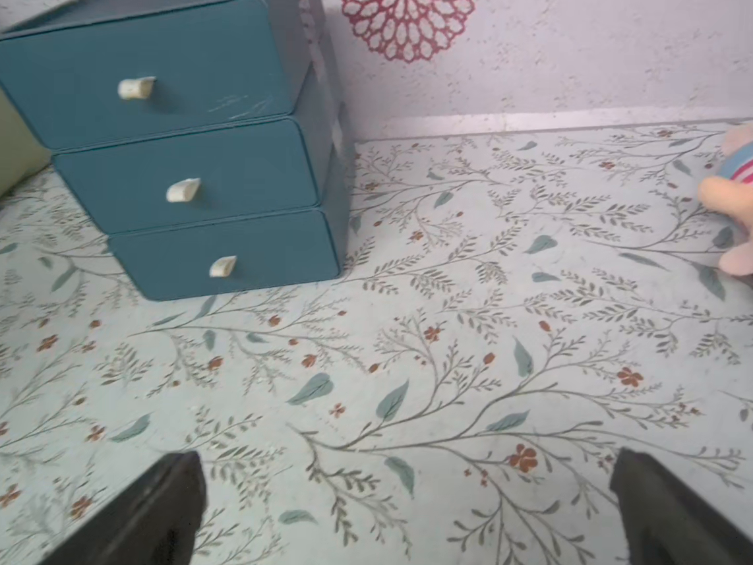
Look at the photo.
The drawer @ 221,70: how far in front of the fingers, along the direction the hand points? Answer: 23.6cm
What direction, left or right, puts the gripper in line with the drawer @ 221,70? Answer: left
